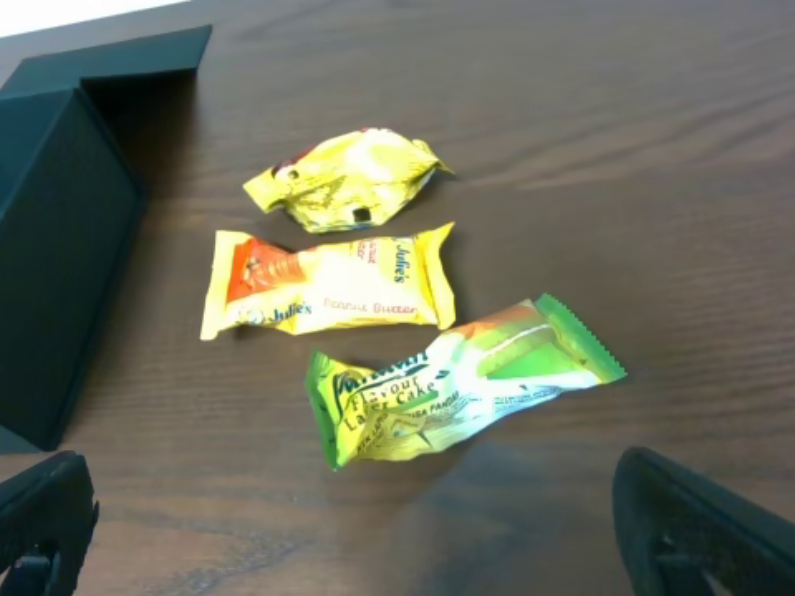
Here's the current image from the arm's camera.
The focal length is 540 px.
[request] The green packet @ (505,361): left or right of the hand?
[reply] right
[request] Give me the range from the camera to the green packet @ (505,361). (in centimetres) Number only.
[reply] 20.9
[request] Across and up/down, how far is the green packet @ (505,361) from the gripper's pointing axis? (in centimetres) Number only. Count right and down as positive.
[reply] 6.2, 3.9
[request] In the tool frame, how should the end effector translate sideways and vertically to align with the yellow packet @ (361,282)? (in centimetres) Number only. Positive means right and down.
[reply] 0.7, 2.8
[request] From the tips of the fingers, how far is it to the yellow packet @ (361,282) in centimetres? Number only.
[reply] 16.3
